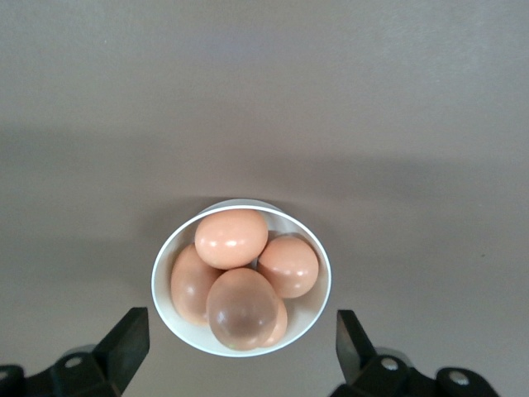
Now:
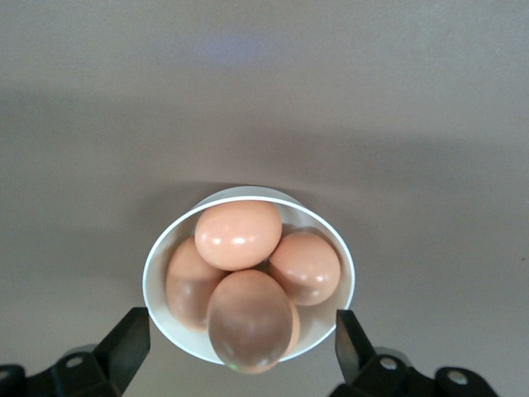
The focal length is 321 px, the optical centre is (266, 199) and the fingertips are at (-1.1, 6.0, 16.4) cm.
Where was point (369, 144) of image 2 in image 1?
[341, 161]
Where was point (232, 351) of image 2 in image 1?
[229, 333]
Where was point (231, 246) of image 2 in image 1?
[225, 247]
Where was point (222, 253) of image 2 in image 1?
[218, 254]
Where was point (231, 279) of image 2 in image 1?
[225, 277]
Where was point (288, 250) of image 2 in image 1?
[273, 251]
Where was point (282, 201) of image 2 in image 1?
[268, 209]
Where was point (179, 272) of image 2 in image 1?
[182, 273]
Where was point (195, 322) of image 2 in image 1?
[197, 317]
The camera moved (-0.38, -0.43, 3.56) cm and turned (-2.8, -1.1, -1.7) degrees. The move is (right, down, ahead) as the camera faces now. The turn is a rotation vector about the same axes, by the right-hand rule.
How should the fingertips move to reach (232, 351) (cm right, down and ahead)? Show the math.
Match in image 1: (229, 333)
Lens distortion: small
Corrected for the turn = (229, 333) rotated by (2.8, 1.1, 1.7) degrees = (232, 314)
Parallax in y = 314 − 351 = -37 px
Pixels from centre = 314 − 199 = 115 px
Depth = (focal length × move down − pixels from centre × move ahead) / parallax = (321 × (-0.43) − 115 × 3.56) / (-37) = (-138.03 − 409.4) / (-37) = -547.43 / (-37) = 14.8 cm
Right of the camera = (x − centre x) × depth / focal length = (232 − 266) × 14.8 / 321 = -1.6 cm
Down from the camera = (y − centre y) × depth / focal length = (351 − 199) × 14.8 / 321 = 7.0 cm
From the fingertips = (right, down, depth) − fingertips = (-1.6, 7.0, 14.8) − (-1.1, 6.0, 16.4) = (-0.5, 1.0, -1.6) cm
Would the fingertips close on that exact spot? yes
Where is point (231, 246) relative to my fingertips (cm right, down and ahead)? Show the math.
Match in image 1: (225, 247)
Lens distortion: small
Corrected for the turn = (225, 247) rotated by (2.8, 1.1, 1.7) degrees = (230, 230)
Parallax in y = 230 − 246 = -16 px
Pixels from centre = 230 − 199 = 31 px
Depth = (focal length × move down − pixels from centre × move ahead) / parallax = (321 × (-0.43) − 31 × 3.56) / (-16) = (-138.03 − 110.36) / (-16) = -248.39 / (-16) = 15.5 cm
Right of the camera = (x − centre x) × depth / focal length = (231 − 266) × 15.5 / 321 = -1.7 cm
Down from the camera = (y − centre y) × depth / focal length = (246 − 199) × 15.5 / 321 = 2.3 cm
From the fingertips = (right, down, depth) − fingertips = (-1.7, 2.3, 15.5) − (-1.1, 6.0, 16.4) = (-0.6, -3.7, -0.9) cm
Would the fingertips close on that exact spot? no
